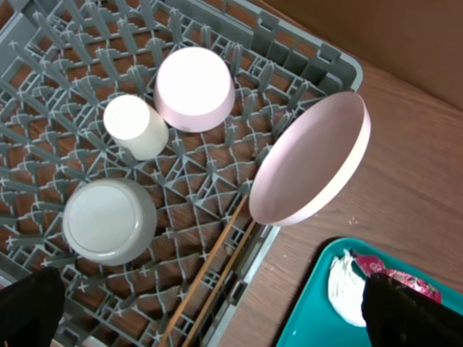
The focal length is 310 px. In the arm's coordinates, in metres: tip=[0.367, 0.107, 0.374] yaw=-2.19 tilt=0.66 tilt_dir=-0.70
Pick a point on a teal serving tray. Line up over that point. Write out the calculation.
Teal serving tray: pixel (315, 328)
Where the gripper would land: (199, 247)
Offset right in the picture ≈ 0.171 m
Offset up in the picture ≈ -0.114 m
Picture right, in the arm's axes = (cos(yaw), sin(yaw)) = (cos(-2.19), sin(-2.19)) = (-0.580, -0.814)
Picture up, in the arm's axes = (-sin(yaw), cos(yaw)) = (0.814, -0.580)
Move = offset right × picture right + offset up × picture up = 0.171 × (-0.580, -0.814) + (-0.114) × (0.814, -0.580) = (-0.192, -0.073) m
Goal = tip + move = (0.367, 0.107) + (-0.192, -0.073) = (0.175, 0.034) m
Length of the move = √((-0.192)² + (-0.073)²) = 0.205 m
Lined up before moving (within 0.02 m)? 0.205 ≥ 0.02, so no
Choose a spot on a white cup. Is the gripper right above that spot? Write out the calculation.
White cup: pixel (110, 210)
Where the gripper would land: (199, 247)
Offset right in the picture ≈ -0.108 m
Offset up in the picture ≈ 0.045 m
Picture right, in the arm's axes = (cos(yaw), sin(yaw)) = (cos(-2.19), sin(-2.19)) = (-0.580, -0.814)
Picture up, in the arm's axes = (-sin(yaw), cos(yaw)) = (0.814, -0.580)
Move = offset right × picture right + offset up × picture up = -0.108 × (-0.580, -0.814) + 0.045 × (0.814, -0.580) = (0.099, 0.062) m
Goal = tip + move = (0.367, 0.107) + (0.099, 0.062) = (0.466, 0.169) m
Length of the move = √(0.099² + 0.062²) = 0.117 m
Lined up (within 0.02 m)? 0.117 ≥ 0.02, so no
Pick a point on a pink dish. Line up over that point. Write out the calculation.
Pink dish: pixel (312, 162)
Where the gripper would land: (199, 247)
Offset right in the picture ≈ 0.137 m
Offset up in the picture ≈ 0.106 m
Picture right, in the arm's axes = (cos(yaw), sin(yaw)) = (cos(-2.19), sin(-2.19)) = (-0.580, -0.814)
Picture up, in the arm's axes = (-sin(yaw), cos(yaw)) = (0.814, -0.580)
Move = offset right × picture right + offset up × picture up = 0.137 × (-0.580, -0.814) + 0.106 × (0.814, -0.580) = (0.007, -0.173) m
Goal = tip + move = (0.367, 0.107) + (0.007, -0.173) = (0.374, -0.066) m
Length of the move = √(0.007² + (-0.173)²) = 0.173 m
Lined up before moving (within 0.02 m)? 0.173 ≥ 0.02, so no
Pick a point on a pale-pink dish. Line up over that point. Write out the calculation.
Pale-pink dish: pixel (193, 90)
Where the gripper would land: (199, 247)
Offset right in the picture ≈ -0.012 m
Offset up in the picture ≈ 0.204 m
Picture right, in the arm's axes = (cos(yaw), sin(yaw)) = (cos(-2.19), sin(-2.19)) = (-0.580, -0.814)
Picture up, in the arm's axes = (-sin(yaw), cos(yaw)) = (0.814, -0.580)
Move = offset right × picture right + offset up × picture up = -0.012 × (-0.580, -0.814) + 0.204 × (0.814, -0.580) = (0.173, -0.109) m
Goal = tip + move = (0.367, 0.107) + (0.173, -0.109) = (0.540, -0.002) m
Length of the move = √(0.173² + (-0.109)²) = 0.204 m
Lined up before moving (within 0.02 m)? 0.204 ≥ 0.02, so no
